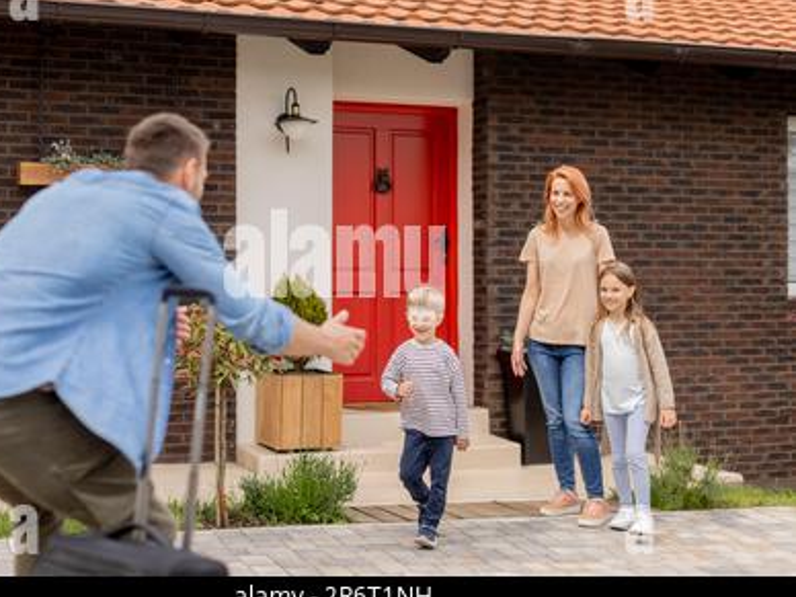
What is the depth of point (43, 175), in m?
8.594
